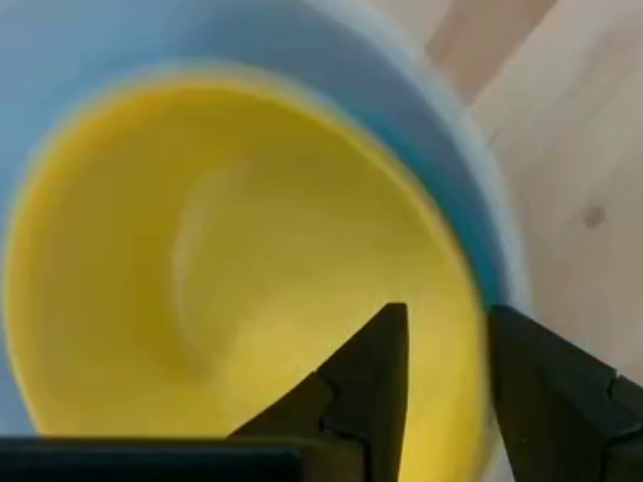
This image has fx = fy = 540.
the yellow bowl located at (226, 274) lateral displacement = left: 69 mm
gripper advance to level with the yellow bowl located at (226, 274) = 68 mm
